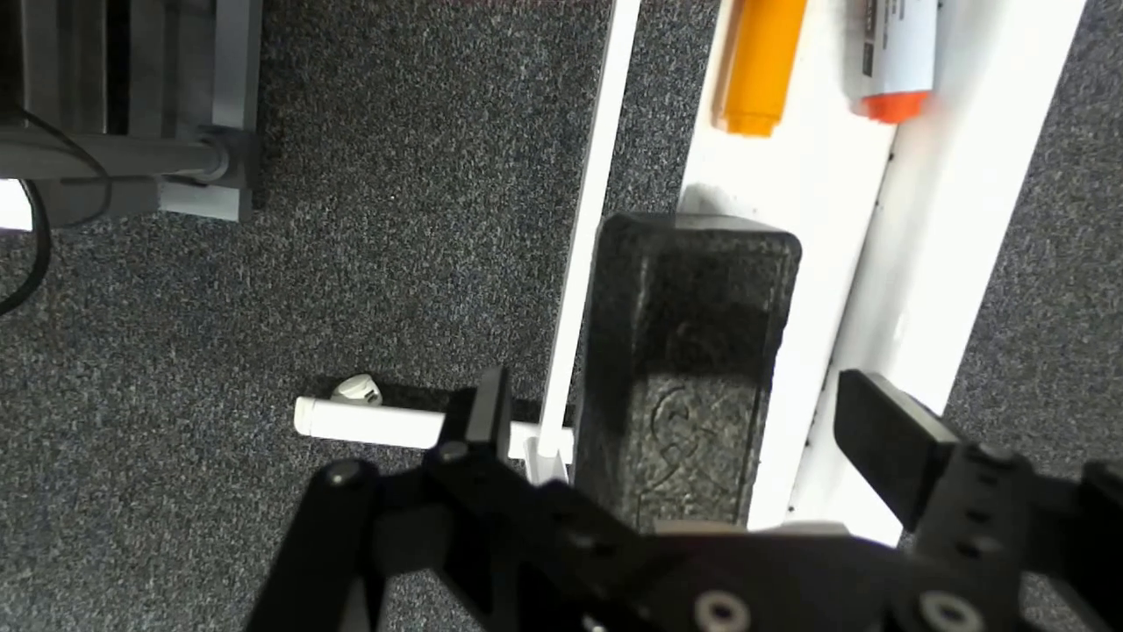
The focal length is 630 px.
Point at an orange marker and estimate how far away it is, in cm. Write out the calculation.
Location: (763, 65)
Edges: (733, 59), (792, 71)
Size in pixels = √((792 − 733)² + (71 − 59)²) = 60 px
Actual size ≈ 1.7 cm
Depth = focal length × actual size ÷ size in pixels = 630 × 1.7 ÷ 60 = 17.9 cm
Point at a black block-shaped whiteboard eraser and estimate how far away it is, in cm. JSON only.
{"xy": [693, 351], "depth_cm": 16.9}
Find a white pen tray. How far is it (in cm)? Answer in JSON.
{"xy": [820, 229], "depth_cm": 20.6}
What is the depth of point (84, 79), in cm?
66.2
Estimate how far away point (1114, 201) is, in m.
1.002
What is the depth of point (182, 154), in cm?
66.1
